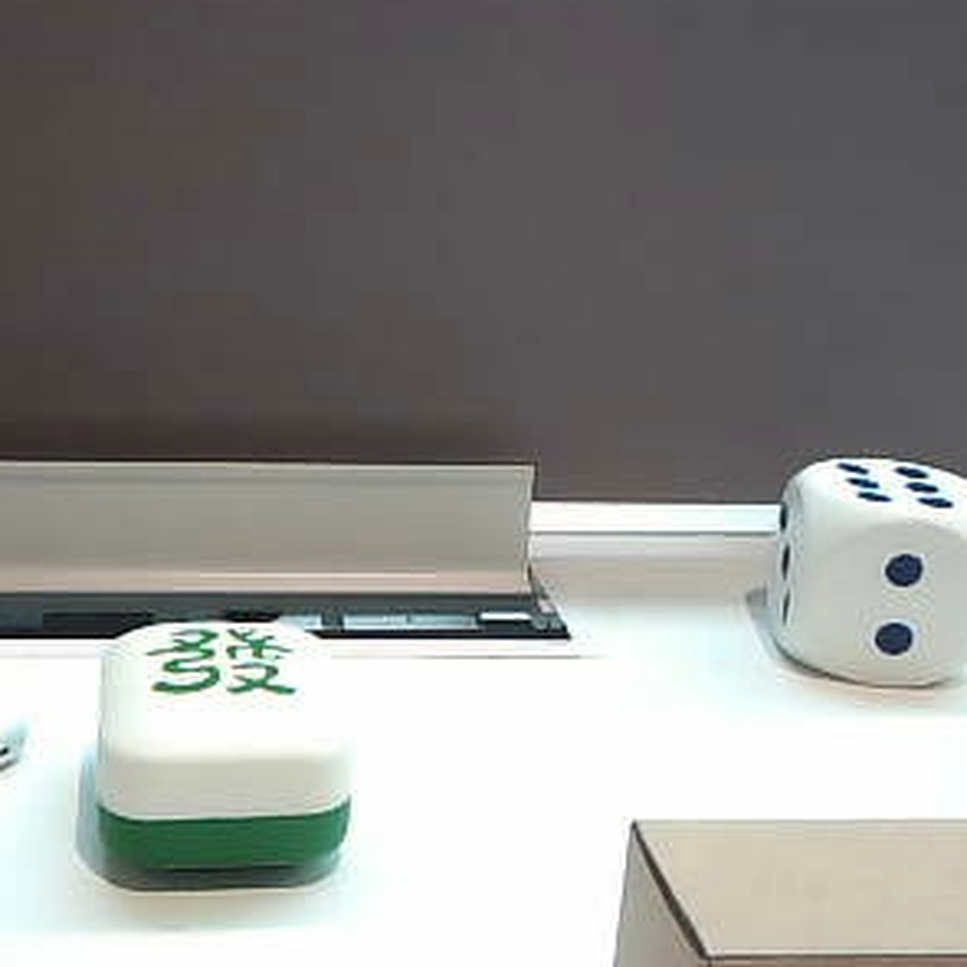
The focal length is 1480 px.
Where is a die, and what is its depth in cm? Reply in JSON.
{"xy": [889, 542], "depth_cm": 62.9}
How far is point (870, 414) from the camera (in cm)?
78.6
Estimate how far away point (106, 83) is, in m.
0.704
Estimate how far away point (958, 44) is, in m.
0.716
